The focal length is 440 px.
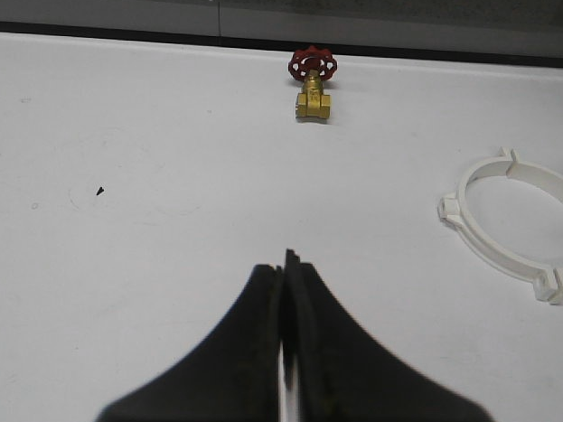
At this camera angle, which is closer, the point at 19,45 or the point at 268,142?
the point at 268,142

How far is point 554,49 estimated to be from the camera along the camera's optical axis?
534 millimetres

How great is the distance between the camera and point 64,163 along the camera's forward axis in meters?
0.401

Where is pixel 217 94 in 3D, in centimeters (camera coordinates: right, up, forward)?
(-6.9, 12.6, 47.4)

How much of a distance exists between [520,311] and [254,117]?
0.965 feet

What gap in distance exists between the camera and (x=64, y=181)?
389 millimetres

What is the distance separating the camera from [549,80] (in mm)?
531

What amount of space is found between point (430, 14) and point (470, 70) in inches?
3.52

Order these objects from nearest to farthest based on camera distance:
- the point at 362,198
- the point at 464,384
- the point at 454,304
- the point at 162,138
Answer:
the point at 464,384, the point at 454,304, the point at 362,198, the point at 162,138

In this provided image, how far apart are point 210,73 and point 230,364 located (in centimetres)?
46.3

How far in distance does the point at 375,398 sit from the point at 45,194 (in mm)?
382

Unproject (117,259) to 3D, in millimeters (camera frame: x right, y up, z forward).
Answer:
(-127, -38, 347)

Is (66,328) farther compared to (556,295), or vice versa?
(556,295)

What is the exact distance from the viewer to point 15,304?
0.321 metres

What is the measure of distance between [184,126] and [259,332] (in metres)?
0.381

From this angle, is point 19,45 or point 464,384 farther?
point 19,45

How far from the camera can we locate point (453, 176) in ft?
1.399

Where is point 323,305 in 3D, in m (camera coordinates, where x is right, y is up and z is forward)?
(0.009, -0.020, 0.097)

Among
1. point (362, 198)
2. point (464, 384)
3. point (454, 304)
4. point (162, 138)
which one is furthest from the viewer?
point (162, 138)

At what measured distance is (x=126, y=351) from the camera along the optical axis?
307mm

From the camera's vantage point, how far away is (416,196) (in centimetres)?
40.8

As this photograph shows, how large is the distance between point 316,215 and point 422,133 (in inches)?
6.36

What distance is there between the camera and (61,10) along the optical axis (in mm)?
500
